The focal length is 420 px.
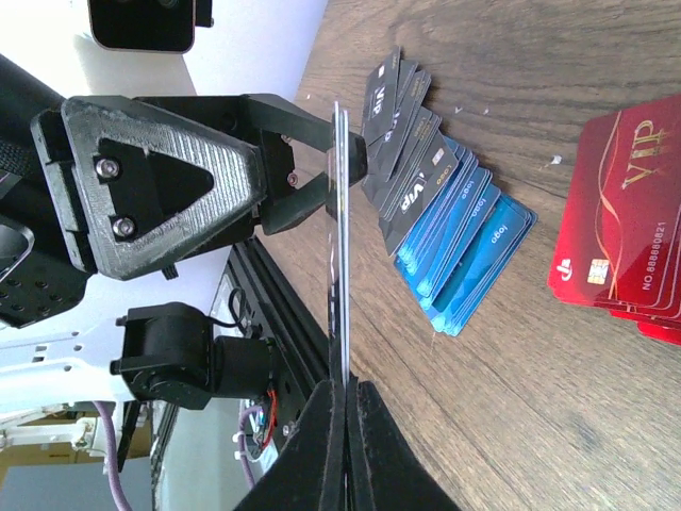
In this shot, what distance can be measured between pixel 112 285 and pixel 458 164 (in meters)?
0.595

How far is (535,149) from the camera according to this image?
0.230 m

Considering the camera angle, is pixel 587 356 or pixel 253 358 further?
pixel 253 358

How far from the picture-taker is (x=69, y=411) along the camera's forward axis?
4.037 feet

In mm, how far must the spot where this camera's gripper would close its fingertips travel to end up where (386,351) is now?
214

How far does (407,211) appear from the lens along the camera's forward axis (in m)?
0.304

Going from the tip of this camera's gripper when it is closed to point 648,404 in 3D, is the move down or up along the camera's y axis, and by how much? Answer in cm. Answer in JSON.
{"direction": "down", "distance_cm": 2.4}

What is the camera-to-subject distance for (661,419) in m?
0.157

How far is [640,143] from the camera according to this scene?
0.572 feet

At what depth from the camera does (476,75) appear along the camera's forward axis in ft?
0.925

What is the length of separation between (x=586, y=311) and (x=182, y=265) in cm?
62.5

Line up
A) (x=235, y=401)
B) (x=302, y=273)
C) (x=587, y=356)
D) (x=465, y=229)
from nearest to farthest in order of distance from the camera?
(x=587, y=356) < (x=465, y=229) < (x=302, y=273) < (x=235, y=401)

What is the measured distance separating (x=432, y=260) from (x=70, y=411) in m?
1.377

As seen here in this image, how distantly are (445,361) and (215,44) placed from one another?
54.1 cm

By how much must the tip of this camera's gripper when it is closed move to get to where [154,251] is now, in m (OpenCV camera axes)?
(-0.066, -0.036, 0.051)

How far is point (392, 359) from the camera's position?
0.974ft

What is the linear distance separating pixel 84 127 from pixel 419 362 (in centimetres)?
22.5

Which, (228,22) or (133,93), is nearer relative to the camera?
(133,93)

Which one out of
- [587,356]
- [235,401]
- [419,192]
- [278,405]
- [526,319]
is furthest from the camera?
[235,401]

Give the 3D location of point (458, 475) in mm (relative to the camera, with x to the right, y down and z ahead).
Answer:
(67, 122, 229)

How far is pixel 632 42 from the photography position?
195mm

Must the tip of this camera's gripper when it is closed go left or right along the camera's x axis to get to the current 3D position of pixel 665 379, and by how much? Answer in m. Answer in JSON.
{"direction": "right", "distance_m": 0.124}

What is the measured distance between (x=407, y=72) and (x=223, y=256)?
47.1cm

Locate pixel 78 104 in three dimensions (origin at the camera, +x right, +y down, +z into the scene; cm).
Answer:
(-8.7, -5.0, 13.7)

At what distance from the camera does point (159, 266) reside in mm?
150

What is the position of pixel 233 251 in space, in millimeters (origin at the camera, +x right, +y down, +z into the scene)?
(-174, -6, 691)
